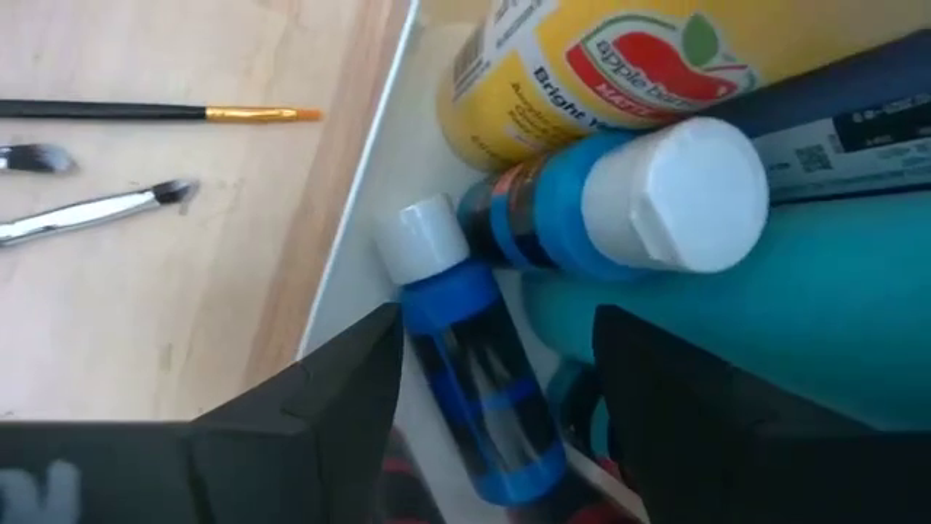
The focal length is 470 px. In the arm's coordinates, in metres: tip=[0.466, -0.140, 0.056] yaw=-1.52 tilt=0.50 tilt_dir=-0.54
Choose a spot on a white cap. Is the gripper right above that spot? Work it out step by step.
White cap: pixel (677, 191)
Spot straight below the gripper: (469, 333)
Gap right in the image ≈ 0.016 m
Gap up in the image ≈ 0.029 m
Image right, in the arm's axes = (cos(yaw), sin(yaw)) = (cos(-1.52), sin(-1.52)) = (0.051, -0.999)
Image up, in the arm's axes = (-sin(yaw), cos(yaw)) = (0.999, 0.051)
Move = gap right · image right + gap up · image up = 0.016 · (0.051, -0.999) + 0.029 · (0.999, 0.051) = (0.030, -0.015) m
New position = tip + move = (0.466, -0.140) + (0.030, -0.015) = (0.496, -0.155) m
Length of the move = √(0.030² + (-0.015)²) = 0.034 m
Lined up (within 0.02 m)? 0.034 ≥ 0.02, so no
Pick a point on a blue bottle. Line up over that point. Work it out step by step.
Blue bottle: pixel (489, 398)
Spot straight below the gripper: (469, 333)
Gap right in the image ≈ 0.007 m
Gap up in the image ≈ -0.018 m
Image right, in the arm's axes = (cos(yaw), sin(yaw)) = (cos(-1.52), sin(-1.52)) = (0.051, -0.999)
Image up, in the arm's axes = (-sin(yaw), cos(yaw)) = (0.999, 0.051)
Move = gap right · image right + gap up · image up = 0.007 · (0.051, -0.999) + (-0.018) · (0.999, 0.051) = (-0.018, -0.008) m
New position = tip + move = (0.466, -0.140) + (-0.018, -0.008) = (0.448, -0.148) m
Length of the move = √((-0.018)² + (-0.008)²) = 0.01970 m
Lined up to begin with (within 0.02 m)? 0.01970 < 0.02, so yes
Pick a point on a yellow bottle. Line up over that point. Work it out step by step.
Yellow bottle: pixel (573, 67)
Spot straight below the gripper: (469, 333)
Gap right in the image ≈ 0.005 m
Gap up in the image ≈ 0.057 m
Image right, in the arm's axes = (cos(yaw), sin(yaw)) = (cos(-1.52), sin(-1.52)) = (0.051, -0.999)
Image up, in the arm's axes = (-sin(yaw), cos(yaw)) = (0.999, 0.051)
Move = gap right · image right + gap up · image up = 0.005 · (0.051, -0.999) + 0.057 · (0.999, 0.051) = (0.057, -0.002) m
New position = tip + move = (0.466, -0.140) + (0.057, -0.002) = (0.523, -0.142) m
Length of the move = √(0.057² + (-0.002)²) = 0.057 m
Lined up to begin with (within 0.02 m)? 0.057 ≥ 0.02, so no
